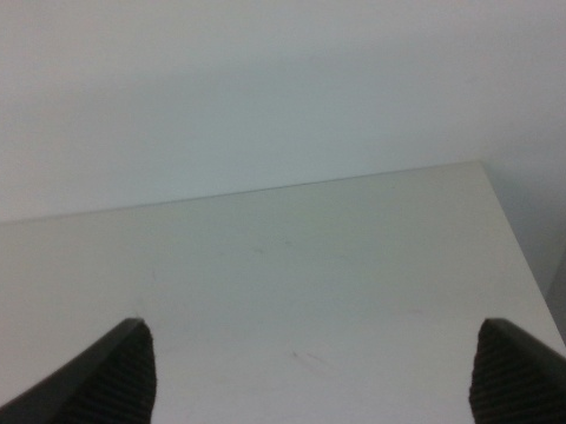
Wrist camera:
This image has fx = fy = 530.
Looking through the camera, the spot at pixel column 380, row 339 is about 48 centimeters away.
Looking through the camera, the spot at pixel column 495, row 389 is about 11 centimeters away.
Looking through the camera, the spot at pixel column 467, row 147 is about 62 centimeters away.
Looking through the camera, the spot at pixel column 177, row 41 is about 51 centimeters away.
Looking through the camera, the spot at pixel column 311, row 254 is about 56 centimeters away.
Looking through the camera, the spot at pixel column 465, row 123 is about 59 centimeters away.
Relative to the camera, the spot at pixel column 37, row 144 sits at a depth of 57 centimeters.
